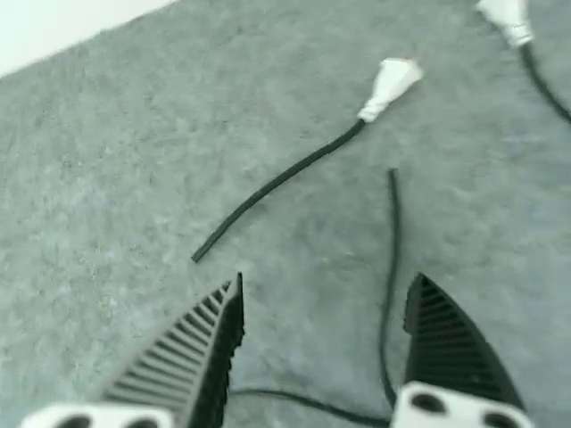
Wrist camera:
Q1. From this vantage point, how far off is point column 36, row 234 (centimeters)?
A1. 24.5 centimeters

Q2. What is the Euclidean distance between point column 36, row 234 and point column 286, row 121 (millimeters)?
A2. 167 millimeters

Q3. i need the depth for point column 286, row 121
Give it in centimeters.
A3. 24.9 centimeters

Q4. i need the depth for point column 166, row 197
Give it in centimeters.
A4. 24.2 centimeters

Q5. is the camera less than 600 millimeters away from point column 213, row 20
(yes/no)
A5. yes

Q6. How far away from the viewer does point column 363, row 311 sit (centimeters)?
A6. 20.7 centimeters

